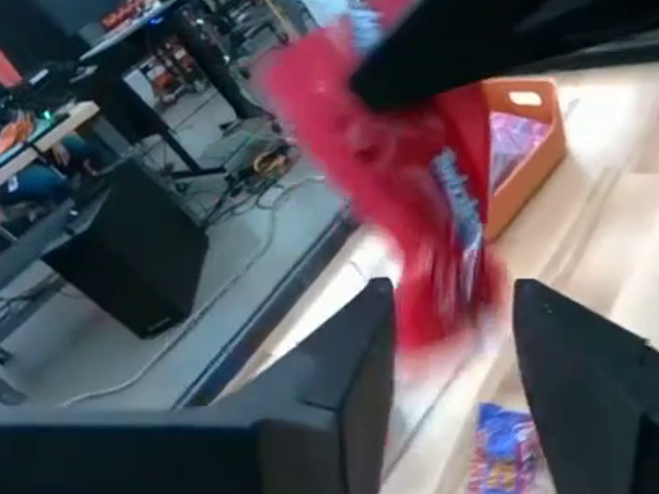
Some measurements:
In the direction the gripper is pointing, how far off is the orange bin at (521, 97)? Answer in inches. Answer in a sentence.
The fingertips would draw level with the orange bin at (521, 97) after a forward move of 15 inches.

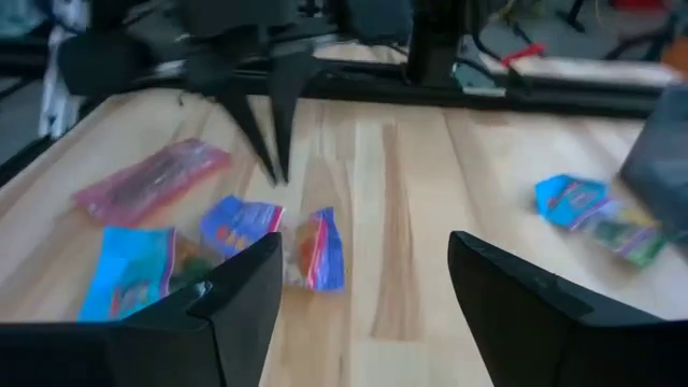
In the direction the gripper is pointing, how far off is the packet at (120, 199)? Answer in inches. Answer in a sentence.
The fingertips would draw level with the packet at (120, 199) after a forward move of 6 inches.

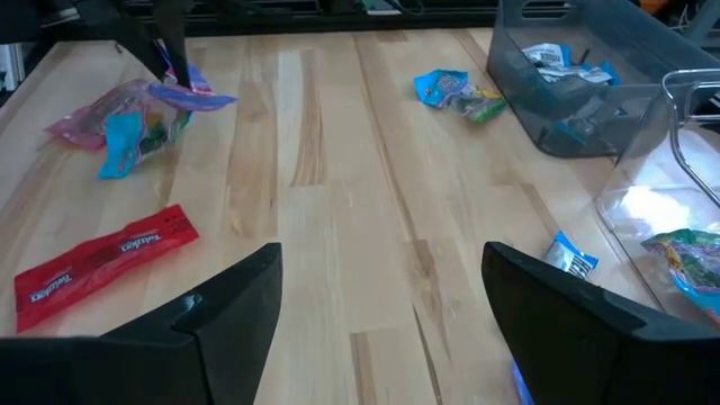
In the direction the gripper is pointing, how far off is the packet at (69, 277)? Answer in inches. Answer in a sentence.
The fingertips would draw level with the packet at (69, 277) after a forward move of 4 inches.

